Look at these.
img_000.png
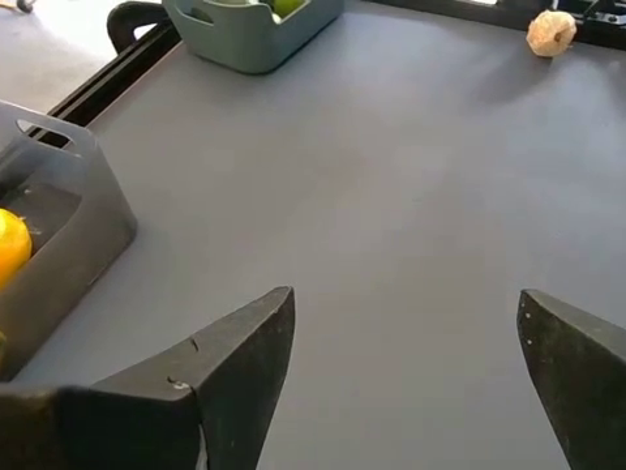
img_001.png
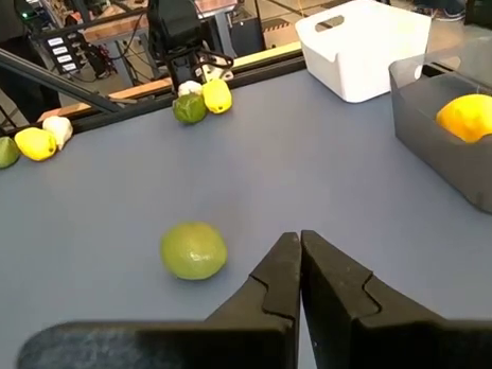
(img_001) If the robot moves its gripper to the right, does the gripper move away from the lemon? no
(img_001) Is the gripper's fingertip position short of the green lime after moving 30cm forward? no
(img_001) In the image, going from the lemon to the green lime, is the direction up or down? down
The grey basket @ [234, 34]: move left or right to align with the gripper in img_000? right
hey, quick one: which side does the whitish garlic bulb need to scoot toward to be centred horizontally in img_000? left
